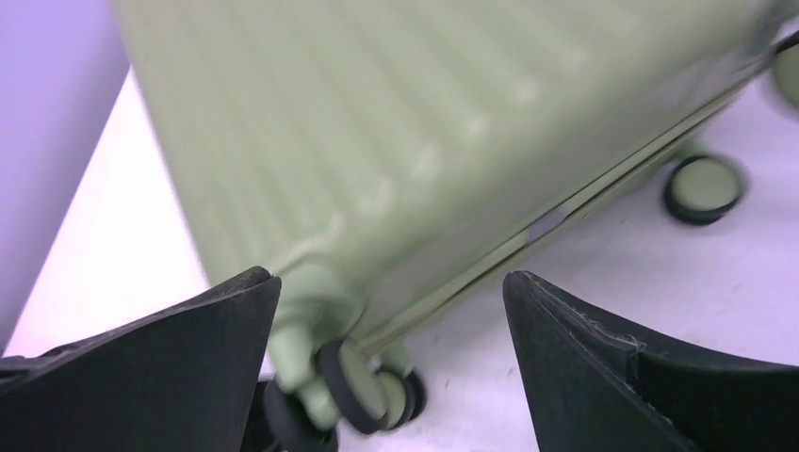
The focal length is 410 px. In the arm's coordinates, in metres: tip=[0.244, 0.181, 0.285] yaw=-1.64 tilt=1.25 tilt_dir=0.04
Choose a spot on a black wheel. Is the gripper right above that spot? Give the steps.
Black wheel: at (278, 411)
Going straight down, the gripper lands at: (478, 340)
Gap right in the image ~ -0.081 m
Gap up in the image ~ -0.052 m
Image right, in the arm's axes = (cos(yaw), sin(yaw)) = (cos(-1.64), sin(-1.64)) = (-0.069, -0.998)
Image up, in the arm's axes = (-sin(yaw), cos(yaw)) = (0.998, -0.069)
Move = gap right * image right + gap up * image up = -0.081 * (-0.069, -0.998) + (-0.052) * (0.998, -0.069) = (-0.046, 0.084) m
Target = tip + move = (0.244, 0.181) + (-0.046, 0.084) = (0.198, 0.265) m
Length of the move = sqrt((-0.046)**2 + 0.084**2) = 0.096 m
Lined up (within 0.02 m)? 0.096 >= 0.02, so no
